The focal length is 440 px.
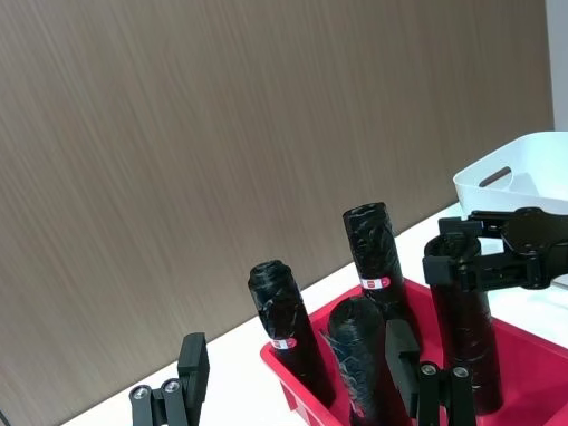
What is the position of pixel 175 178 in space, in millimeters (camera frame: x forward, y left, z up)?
(535, 132, 42)

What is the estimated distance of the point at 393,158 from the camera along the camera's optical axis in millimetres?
675

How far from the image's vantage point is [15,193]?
1.516 ft

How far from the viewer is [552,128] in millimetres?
818

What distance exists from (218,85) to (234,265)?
23.6cm

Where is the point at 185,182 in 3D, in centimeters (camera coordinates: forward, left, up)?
(54.1, 12.1, 3.8)

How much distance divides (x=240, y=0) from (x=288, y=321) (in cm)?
38.3

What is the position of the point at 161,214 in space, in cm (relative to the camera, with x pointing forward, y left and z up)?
(53.5, 15.0, -0.2)

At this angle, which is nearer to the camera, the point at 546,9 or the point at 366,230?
the point at 366,230

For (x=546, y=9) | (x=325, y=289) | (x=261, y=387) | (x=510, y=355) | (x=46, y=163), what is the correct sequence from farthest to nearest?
(x=546, y=9) > (x=325, y=289) > (x=261, y=387) > (x=46, y=163) > (x=510, y=355)

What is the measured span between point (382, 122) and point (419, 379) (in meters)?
0.539

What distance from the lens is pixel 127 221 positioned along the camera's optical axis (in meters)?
0.519

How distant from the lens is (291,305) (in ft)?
1.311

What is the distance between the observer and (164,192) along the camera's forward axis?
533mm

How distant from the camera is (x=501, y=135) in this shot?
0.767 meters

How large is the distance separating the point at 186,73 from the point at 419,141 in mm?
374

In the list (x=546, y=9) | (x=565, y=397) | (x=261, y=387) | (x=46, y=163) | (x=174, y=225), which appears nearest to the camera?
(x=565, y=397)

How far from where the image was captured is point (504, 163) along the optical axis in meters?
0.642

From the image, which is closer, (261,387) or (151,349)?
(261,387)

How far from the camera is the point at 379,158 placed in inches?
26.14

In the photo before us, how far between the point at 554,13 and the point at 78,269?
0.826 meters

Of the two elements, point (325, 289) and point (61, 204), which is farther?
point (325, 289)

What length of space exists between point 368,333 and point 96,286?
0.355 m
